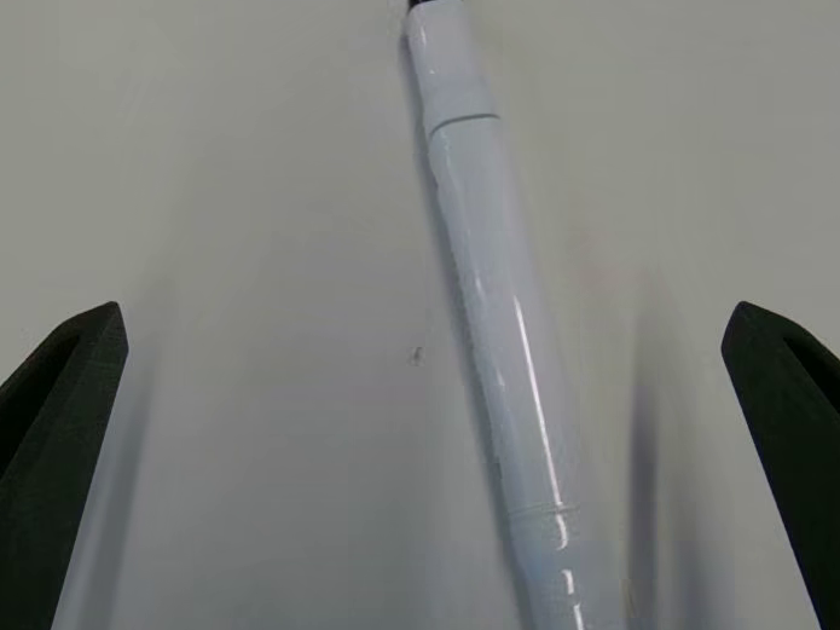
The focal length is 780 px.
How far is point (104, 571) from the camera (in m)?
0.146
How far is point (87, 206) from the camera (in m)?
0.171
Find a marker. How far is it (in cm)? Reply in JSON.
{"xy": [571, 582], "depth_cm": 13.7}
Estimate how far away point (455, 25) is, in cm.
17.4
